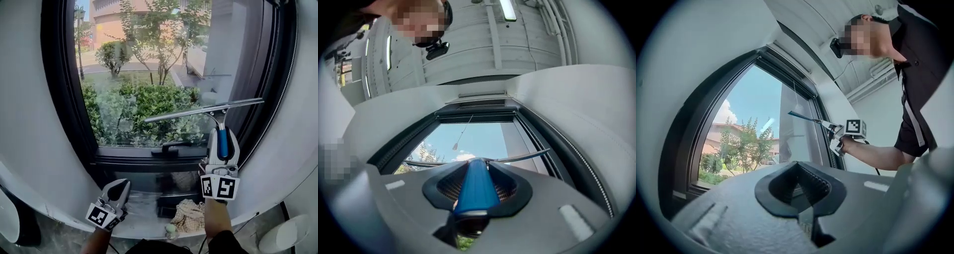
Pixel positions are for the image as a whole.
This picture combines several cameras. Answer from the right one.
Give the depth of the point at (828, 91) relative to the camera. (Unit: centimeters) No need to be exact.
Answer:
About 76 centimeters.
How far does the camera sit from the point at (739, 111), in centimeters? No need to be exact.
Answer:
Close to 29 centimeters.
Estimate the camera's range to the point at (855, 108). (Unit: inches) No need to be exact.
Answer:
I'd say 72 inches.
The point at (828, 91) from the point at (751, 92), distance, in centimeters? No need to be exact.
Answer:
My estimate is 75 centimeters.
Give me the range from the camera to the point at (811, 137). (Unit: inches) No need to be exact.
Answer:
About 25 inches.
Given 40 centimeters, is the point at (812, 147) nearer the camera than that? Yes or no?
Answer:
No
